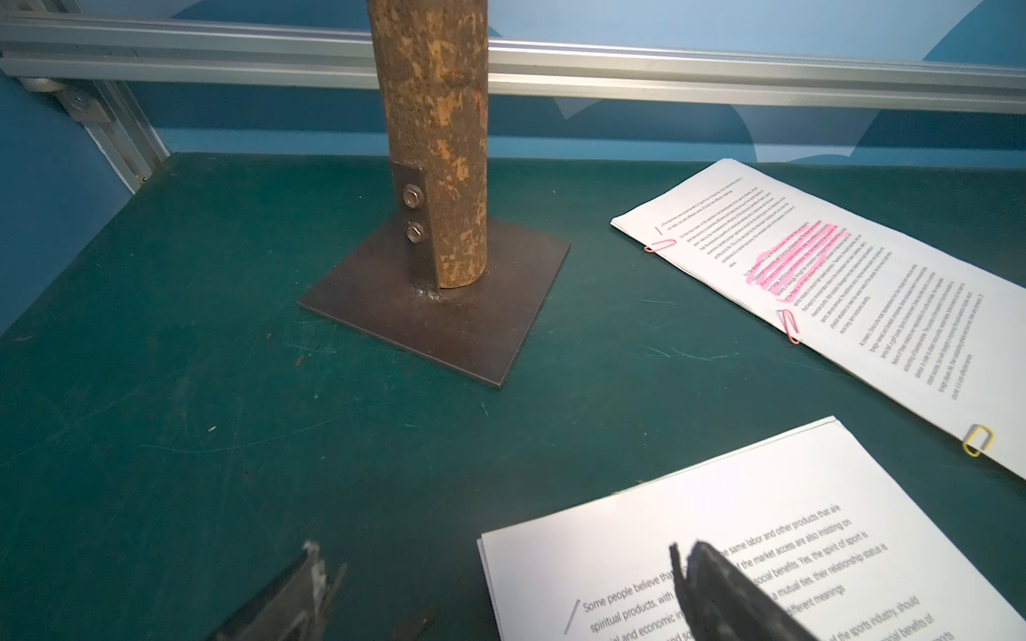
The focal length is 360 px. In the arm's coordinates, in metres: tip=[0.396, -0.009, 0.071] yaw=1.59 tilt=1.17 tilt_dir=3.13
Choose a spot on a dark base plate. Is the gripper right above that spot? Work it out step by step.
Dark base plate: at (434, 334)
Spot straight below the gripper: (496, 593)
Gap right in the picture ≈ -0.040 m
Gap up in the picture ≈ 0.121 m
Picture right, in the arm's axes = (cos(yaw), sin(yaw)) = (cos(1.59), sin(1.59)) = (-0.019, 1.000)
Picture up, in the arm's axes = (-sin(yaw), cos(yaw)) = (-1.000, -0.019)
Move = gap right × picture right + gap up × picture up = -0.040 × (-0.019, 1.000) + 0.121 × (-1.000, -0.019) = (-0.120, -0.042) m
Target = tip + move = (0.396, -0.009) + (-0.120, -0.042) = (0.276, -0.051) m
Length of the move = √((-0.120)² + (-0.042)²) = 0.127 m
Lined up (within 0.02 m)? 0.127 ≥ 0.02, so no
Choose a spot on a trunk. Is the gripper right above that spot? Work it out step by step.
Trunk: at (434, 140)
Spot straight below the gripper: (496, 593)
Gap right in the picture ≈ -0.036 m
Gap up in the picture ≈ 0.156 m
Picture right, in the arm's axes = (cos(yaw), sin(yaw)) = (cos(1.59), sin(1.59)) = (-0.019, 1.000)
Picture up, in the arm's axes = (-sin(yaw), cos(yaw)) = (-1.000, -0.019)
Move = gap right × picture right + gap up × picture up = -0.036 × (-0.019, 1.000) + 0.156 × (-1.000, -0.019) = (-0.155, -0.039) m
Target = tip + move = (0.396, -0.009) + (-0.155, -0.039) = (0.241, -0.048) m
Length of the move = √((-0.155)² + (-0.039)²) = 0.160 m
Lined up (within 0.02 m)? 0.160 ≥ 0.02, so no
